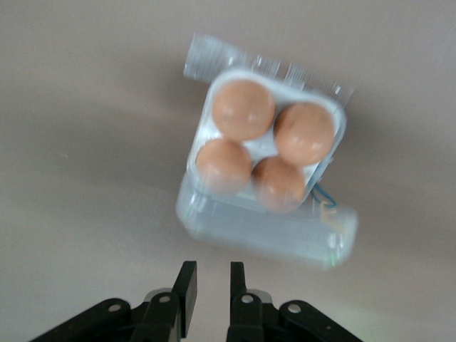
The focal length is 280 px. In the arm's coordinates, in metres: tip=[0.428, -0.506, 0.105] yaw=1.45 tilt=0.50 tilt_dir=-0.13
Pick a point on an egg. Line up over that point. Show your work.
Egg: at (243, 105)
Going straight down, the gripper lands at: (217, 198)
Gap right in the image ≈ 0.019 m
Gap up in the image ≈ 0.081 m
Image right, in the arm's axes = (cos(yaw), sin(yaw)) = (cos(1.45), sin(1.45)) = (0.121, 0.993)
Image up, in the arm's axes = (-sin(yaw), cos(yaw)) = (-0.993, 0.121)
Move = gap right × image right + gap up × image up = 0.019 × (0.121, 0.993) + 0.081 × (-0.993, 0.121) = (-0.078, 0.029) m
Goal = tip + move = (0.428, -0.506) + (-0.078, 0.029) = (0.350, -0.477) m
Length of the move = √((-0.078)² + 0.029²) = 0.083 m
Lined up to begin with (within 0.02 m)? 0.083 ≥ 0.02, so no
